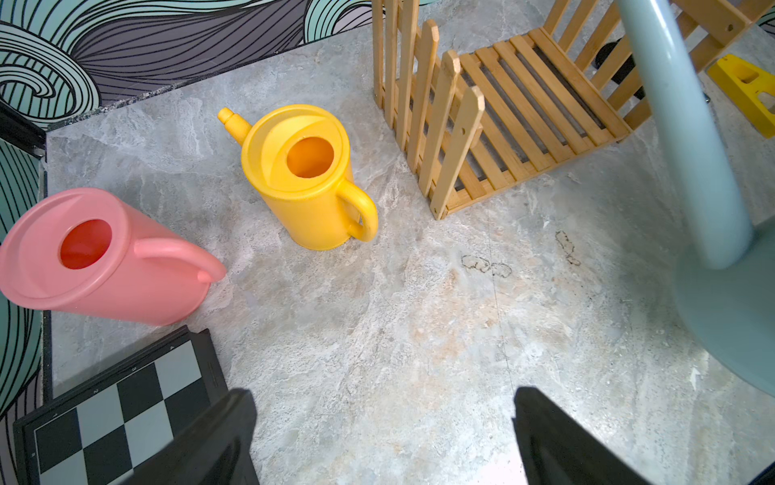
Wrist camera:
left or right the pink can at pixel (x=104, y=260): left
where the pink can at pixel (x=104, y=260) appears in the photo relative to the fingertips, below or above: above
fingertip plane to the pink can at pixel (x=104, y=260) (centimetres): 11.6
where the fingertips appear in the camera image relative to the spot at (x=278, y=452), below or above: above
